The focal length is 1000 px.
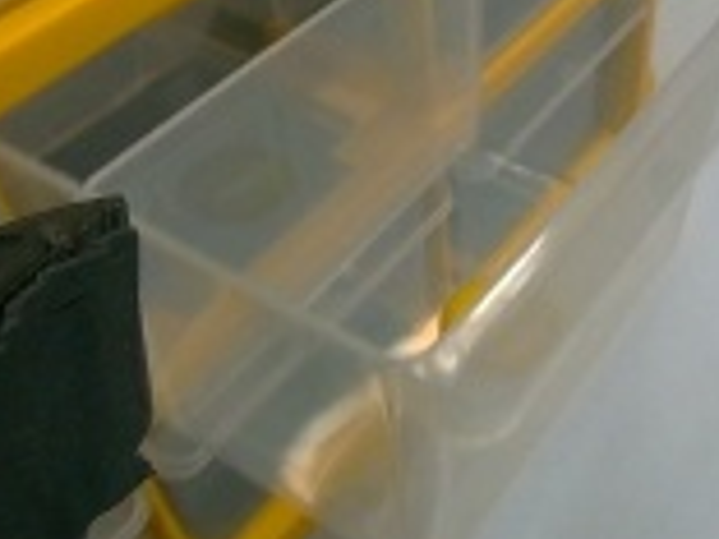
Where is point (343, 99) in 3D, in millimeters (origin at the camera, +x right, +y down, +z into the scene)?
(-3, -37, 220)

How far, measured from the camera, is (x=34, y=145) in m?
0.192

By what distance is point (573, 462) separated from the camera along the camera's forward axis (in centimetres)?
34.6

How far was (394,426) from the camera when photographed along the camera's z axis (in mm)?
157

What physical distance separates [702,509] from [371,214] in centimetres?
16.6

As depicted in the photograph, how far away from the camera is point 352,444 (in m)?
0.171

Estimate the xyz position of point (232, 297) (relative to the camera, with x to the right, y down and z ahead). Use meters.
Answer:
(-0.018, 0.004, 0.160)

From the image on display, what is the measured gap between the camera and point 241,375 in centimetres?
17.8

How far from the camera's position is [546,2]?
23.0cm

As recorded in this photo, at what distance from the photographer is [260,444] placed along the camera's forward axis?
0.641 ft

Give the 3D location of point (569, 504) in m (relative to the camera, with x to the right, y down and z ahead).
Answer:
(0.071, 0.079, 0.336)

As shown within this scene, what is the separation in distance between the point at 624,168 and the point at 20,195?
10.0 centimetres

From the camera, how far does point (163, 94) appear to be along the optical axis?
0.215 meters

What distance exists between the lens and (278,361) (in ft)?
0.547

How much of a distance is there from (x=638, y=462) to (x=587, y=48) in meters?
0.168
